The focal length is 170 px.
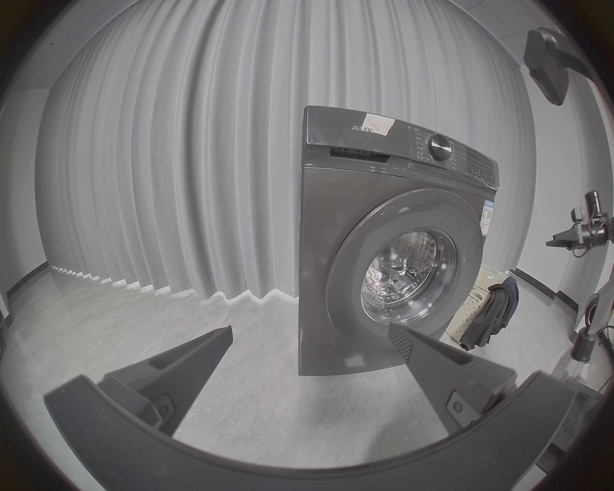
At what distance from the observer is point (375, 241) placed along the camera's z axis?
1.089 feet

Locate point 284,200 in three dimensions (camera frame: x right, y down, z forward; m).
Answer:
(-0.114, -0.229, 0.840)

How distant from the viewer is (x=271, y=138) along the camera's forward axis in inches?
29.25

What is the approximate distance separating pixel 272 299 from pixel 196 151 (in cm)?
96.1

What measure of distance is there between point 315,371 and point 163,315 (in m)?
0.92

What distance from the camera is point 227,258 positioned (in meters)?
0.91

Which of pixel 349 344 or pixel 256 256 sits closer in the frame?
pixel 349 344

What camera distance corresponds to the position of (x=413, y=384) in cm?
48.2

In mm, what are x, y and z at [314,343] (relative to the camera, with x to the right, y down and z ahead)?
(24, 303, 468)

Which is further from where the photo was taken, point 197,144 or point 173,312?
point 173,312

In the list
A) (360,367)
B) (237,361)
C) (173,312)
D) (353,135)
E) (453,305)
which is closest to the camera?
(353,135)

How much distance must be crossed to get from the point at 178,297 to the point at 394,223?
127.2cm

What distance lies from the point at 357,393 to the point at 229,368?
52.0cm

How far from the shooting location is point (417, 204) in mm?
302

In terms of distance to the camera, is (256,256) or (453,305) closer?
(453,305)

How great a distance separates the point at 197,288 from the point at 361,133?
1137 mm

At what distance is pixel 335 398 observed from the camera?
47.3cm

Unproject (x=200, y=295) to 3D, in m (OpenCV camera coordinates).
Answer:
(-0.685, 0.326, 0.940)

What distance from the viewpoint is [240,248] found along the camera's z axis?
93.5 cm

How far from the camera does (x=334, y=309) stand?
386mm

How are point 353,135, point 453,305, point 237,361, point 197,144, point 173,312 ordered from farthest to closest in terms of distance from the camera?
point 173,312 > point 197,144 > point 237,361 > point 453,305 > point 353,135

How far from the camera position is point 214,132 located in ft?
2.17

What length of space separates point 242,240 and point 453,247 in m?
0.93
